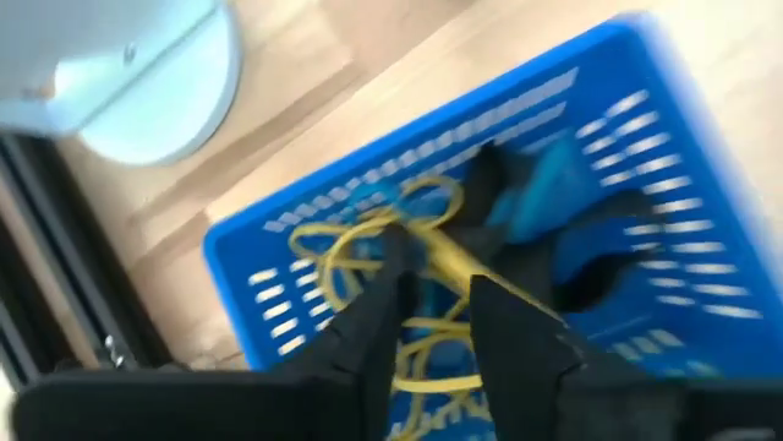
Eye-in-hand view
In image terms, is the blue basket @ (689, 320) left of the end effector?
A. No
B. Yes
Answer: A
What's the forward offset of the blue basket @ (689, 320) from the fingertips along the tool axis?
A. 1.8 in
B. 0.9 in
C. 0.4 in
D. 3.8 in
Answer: B
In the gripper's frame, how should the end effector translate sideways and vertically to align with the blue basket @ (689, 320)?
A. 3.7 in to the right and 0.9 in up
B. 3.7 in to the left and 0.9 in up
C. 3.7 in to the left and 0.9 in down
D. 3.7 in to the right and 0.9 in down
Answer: D
